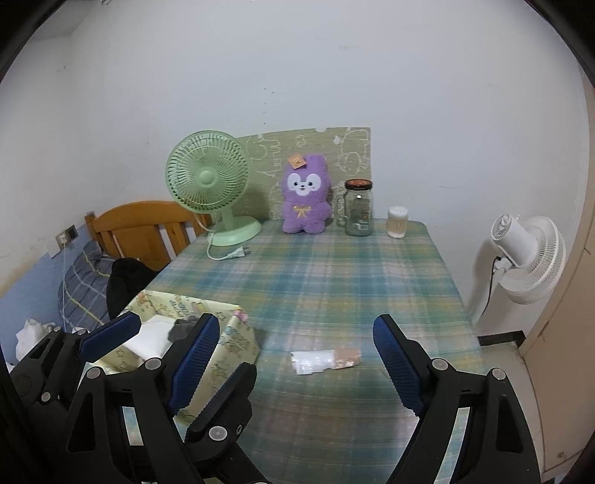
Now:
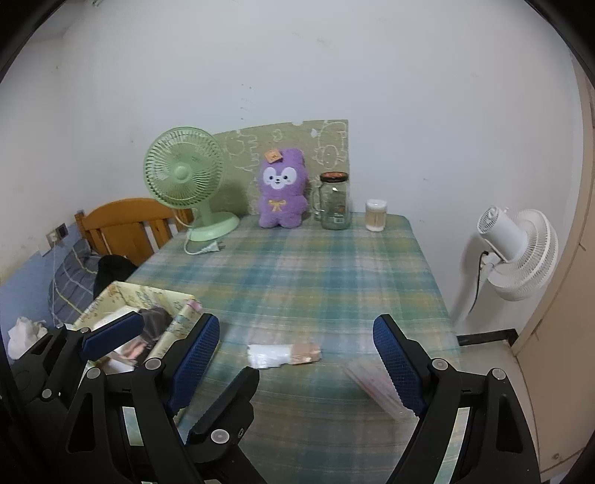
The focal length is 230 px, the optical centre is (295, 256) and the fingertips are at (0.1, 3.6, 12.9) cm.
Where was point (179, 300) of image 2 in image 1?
[222, 310]
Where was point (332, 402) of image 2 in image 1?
[373, 402]
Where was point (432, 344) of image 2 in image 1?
[458, 346]
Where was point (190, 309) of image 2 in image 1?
[237, 320]
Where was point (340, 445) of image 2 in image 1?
[384, 440]
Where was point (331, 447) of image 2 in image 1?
[376, 443]
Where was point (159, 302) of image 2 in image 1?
[198, 312]
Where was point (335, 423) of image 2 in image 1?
[378, 421]
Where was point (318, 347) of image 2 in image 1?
[359, 352]
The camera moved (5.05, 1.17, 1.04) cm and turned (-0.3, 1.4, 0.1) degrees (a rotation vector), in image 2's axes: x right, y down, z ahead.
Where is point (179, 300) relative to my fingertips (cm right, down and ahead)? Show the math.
Match in image 1: (222, 310)
Lens distortion: too large to triangulate
Estimated depth ≈ 26.9 cm
Right of the camera ≈ -15.1 cm
Down from the camera ≈ 5.8 cm
From the fingertips = (right, down, depth) - fingertips = (-15.1, 5.8, 26.9) - (0.1, 3.6, 12.9) = (-15.2, 2.2, 14.0) cm
Is that point where the fingertips would close? no
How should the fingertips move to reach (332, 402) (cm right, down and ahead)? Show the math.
Match in image 1: (373, 402)
Lens distortion: too large to triangulate
Estimated depth ≈ 22.6 cm
Right of the camera ≈ 4.3 cm
Down from the camera ≈ 17.0 cm
From the fingertips = (right, down, depth) - fingertips = (4.3, 17.0, 22.6) - (0.1, 3.6, 12.9) = (4.2, 13.4, 9.7) cm
Is that point where the fingertips would close? no
